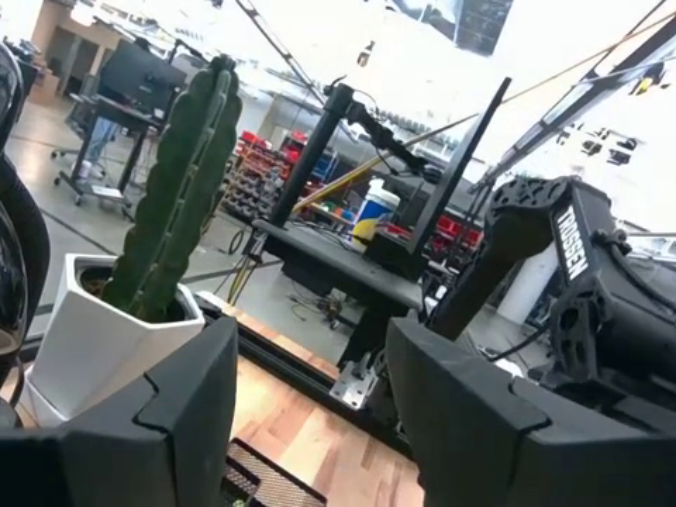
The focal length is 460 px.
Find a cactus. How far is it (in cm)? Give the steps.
Pixel: (176, 206)
Opposite edges: (150, 175), (215, 200)
Size in the image = sqrt((215 - 150)**2 + (200 - 175)**2) = 70 px
True size ~ 6.1 cm
Distance from the camera = focal length * true size / size in the image = 460 * 6.1 / 70 = 40.1 cm
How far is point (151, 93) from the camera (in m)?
3.439
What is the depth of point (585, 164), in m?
3.588
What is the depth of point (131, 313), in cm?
41.0
